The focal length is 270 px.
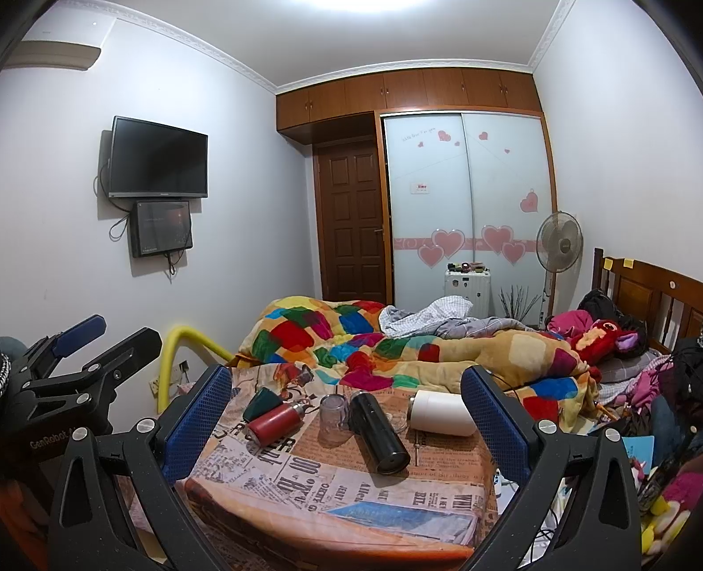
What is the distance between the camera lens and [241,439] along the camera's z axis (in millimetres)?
489

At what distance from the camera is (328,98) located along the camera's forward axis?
83.95 inches

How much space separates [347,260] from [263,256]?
112.0 cm

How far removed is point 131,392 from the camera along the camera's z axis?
3.260ft

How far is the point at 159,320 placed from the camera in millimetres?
1234

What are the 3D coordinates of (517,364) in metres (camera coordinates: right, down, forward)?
(0.502, 0.232, 0.689)

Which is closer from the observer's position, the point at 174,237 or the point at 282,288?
the point at 174,237

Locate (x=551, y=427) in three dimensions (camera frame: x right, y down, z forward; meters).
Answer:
(0.066, 0.046, 0.063)

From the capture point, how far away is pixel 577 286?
1.51 m

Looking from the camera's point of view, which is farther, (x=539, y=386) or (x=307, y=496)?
(x=539, y=386)

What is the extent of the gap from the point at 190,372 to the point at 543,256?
242.0cm

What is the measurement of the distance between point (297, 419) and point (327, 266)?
9.063 ft

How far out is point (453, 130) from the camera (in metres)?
1.94

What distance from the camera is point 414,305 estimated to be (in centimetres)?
237.0

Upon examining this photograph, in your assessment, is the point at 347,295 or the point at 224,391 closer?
the point at 224,391

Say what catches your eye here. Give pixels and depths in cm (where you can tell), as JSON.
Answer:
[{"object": "red flask", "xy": [275, 424], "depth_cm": 48.7}, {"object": "clear cup", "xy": [333, 413]}, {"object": "dark green cup", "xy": [261, 403], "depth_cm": 53.5}, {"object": "white tumbler", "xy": [443, 413], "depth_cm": 44.6}, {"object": "black flask", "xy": [379, 435], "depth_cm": 42.7}]

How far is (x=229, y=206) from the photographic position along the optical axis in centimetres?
182.0

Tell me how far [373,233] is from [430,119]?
1.39 m
